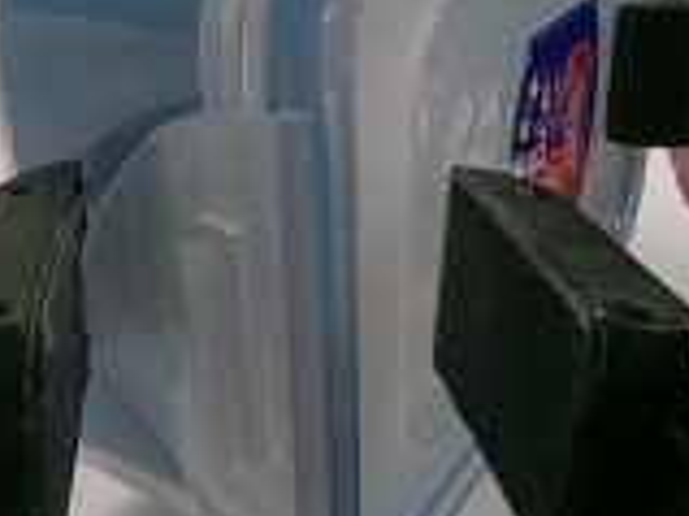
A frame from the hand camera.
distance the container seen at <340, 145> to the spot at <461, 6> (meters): 0.034
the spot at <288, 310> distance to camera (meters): 0.100
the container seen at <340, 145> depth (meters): 0.096
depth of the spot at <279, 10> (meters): 0.091
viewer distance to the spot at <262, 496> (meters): 0.112
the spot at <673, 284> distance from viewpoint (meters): 0.346
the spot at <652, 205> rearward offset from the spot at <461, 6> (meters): 0.263
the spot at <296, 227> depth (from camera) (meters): 0.097
